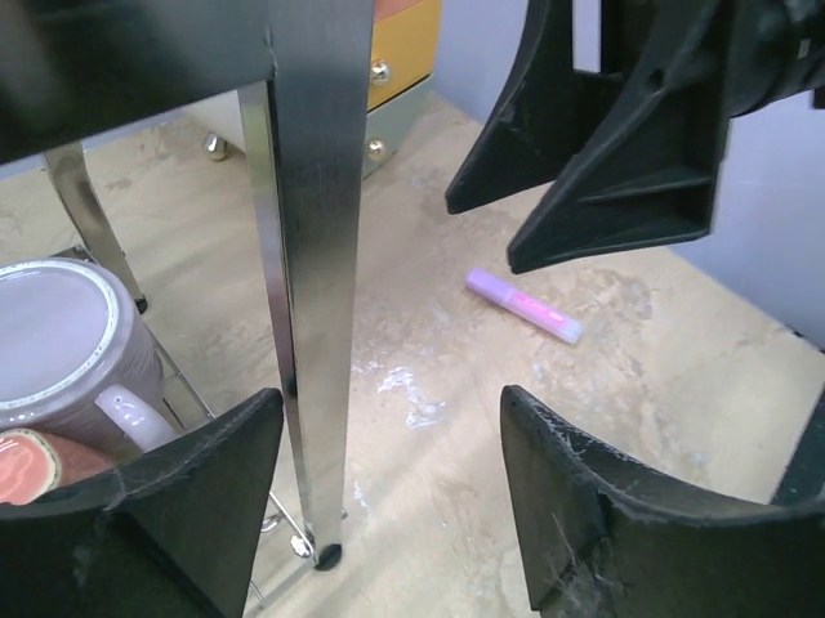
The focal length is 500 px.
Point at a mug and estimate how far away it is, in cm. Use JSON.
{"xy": [81, 376], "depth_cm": 24.5}
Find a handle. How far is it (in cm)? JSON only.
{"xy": [130, 412], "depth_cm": 25.3}
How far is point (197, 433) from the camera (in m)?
0.105
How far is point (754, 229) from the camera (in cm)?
52.7
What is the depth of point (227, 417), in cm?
11.6
